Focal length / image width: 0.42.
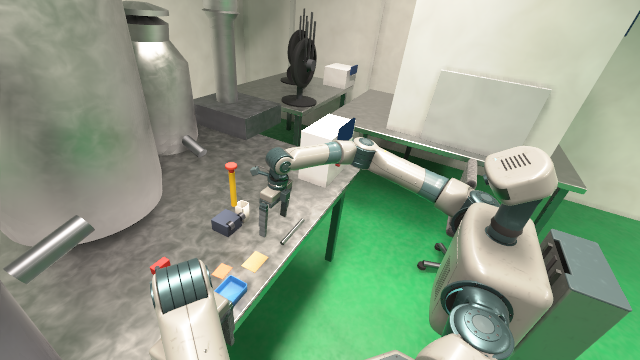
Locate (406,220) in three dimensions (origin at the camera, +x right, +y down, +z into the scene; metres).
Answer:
(0.855, 0.400, 2.786)

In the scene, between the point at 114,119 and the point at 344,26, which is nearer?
the point at 114,119

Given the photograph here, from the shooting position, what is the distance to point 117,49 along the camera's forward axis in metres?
0.905

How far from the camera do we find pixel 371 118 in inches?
105.14

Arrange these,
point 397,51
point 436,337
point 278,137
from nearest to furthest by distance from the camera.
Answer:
point 436,337 < point 397,51 < point 278,137

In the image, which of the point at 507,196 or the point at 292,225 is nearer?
the point at 507,196

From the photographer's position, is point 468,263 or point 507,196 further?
point 468,263

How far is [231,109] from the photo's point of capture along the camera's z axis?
80.65 inches

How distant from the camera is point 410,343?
1758 mm

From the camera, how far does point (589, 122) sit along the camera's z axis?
3014 millimetres

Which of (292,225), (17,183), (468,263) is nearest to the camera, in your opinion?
(468,263)

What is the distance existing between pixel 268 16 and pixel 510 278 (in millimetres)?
4497

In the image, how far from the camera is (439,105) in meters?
2.180

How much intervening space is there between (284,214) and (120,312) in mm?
599

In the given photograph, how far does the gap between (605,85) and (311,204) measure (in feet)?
11.139

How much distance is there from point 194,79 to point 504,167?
161.10 inches

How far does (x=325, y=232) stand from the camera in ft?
8.284

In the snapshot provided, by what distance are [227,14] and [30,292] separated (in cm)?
173.2

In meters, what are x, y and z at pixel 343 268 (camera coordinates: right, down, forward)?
(0.184, 0.691, 2.202)

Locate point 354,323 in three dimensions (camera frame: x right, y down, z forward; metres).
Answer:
(0.224, 0.932, 1.831)

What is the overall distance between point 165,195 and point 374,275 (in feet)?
5.132

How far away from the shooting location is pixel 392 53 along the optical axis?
3.571 meters

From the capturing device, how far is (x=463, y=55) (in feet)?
6.529
